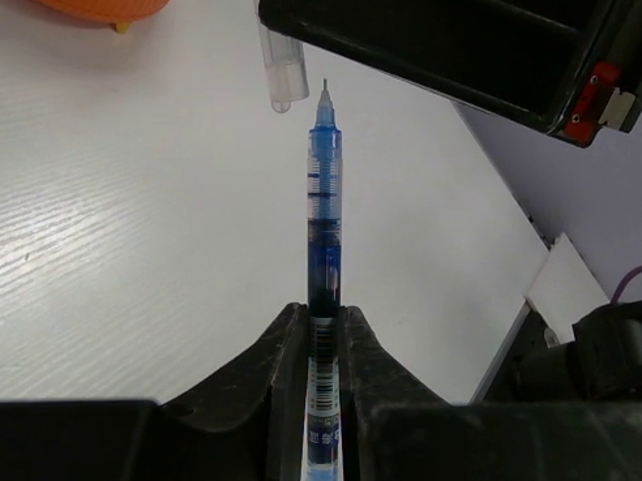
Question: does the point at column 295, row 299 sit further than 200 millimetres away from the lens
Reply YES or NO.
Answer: YES.

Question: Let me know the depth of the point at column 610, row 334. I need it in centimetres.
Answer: About 39 centimetres from the camera.

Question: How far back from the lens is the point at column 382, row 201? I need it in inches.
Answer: The camera is 19 inches from the point at column 382, row 201.

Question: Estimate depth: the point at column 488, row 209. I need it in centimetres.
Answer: Somewhere near 60 centimetres.

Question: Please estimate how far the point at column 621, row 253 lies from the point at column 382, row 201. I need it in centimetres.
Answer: Straight line: 40 centimetres.

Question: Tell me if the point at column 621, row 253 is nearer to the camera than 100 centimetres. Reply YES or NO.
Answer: YES.

